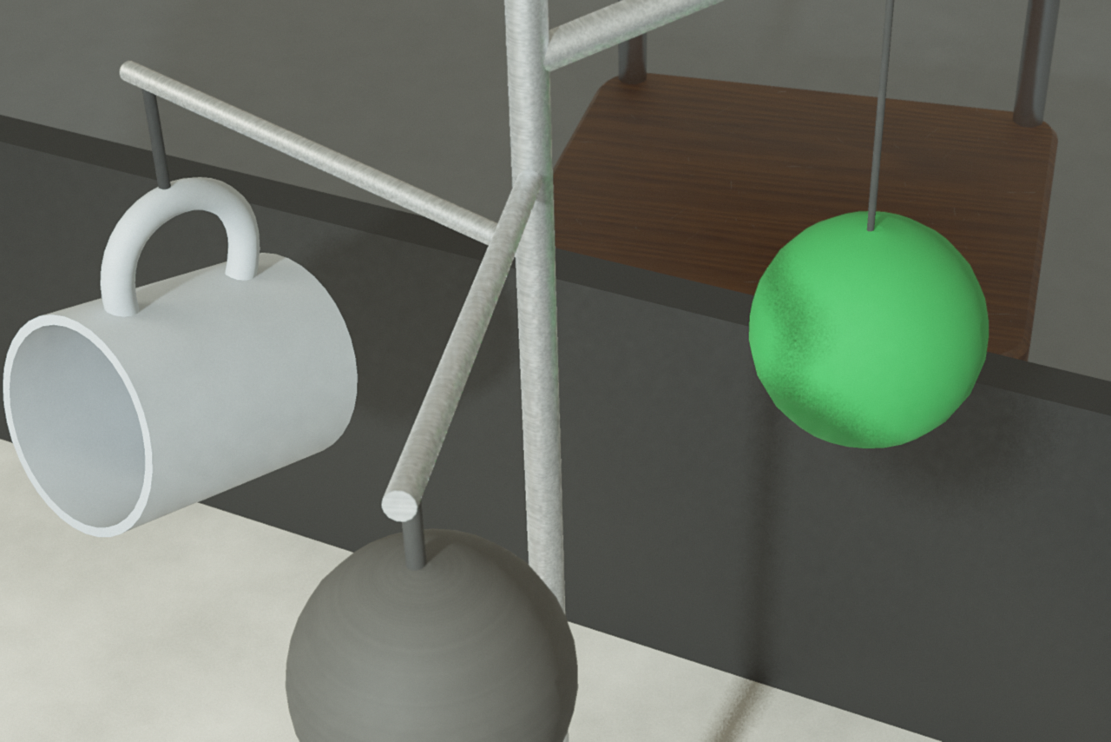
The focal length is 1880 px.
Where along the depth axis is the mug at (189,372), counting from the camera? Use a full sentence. The distance between the lens and the mug at (189,372) is 56.0 cm.
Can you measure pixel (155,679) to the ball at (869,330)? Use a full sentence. Pixel (155,679) and the ball at (869,330) sit about 42.2 cm from each other.
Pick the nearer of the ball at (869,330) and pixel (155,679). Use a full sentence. In this photo, of the ball at (869,330) and pixel (155,679), the one closer to the camera is the ball at (869,330).
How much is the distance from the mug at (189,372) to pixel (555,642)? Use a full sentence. The distance from the mug at (189,372) to pixel (555,642) is 24.5 cm.
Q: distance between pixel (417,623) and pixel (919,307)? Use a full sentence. The distance separating pixel (417,623) and pixel (919,307) is roughly 21.5 cm.
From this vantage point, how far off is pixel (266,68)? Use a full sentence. Judging by eye, pixel (266,68) is 290.4 cm from the camera.
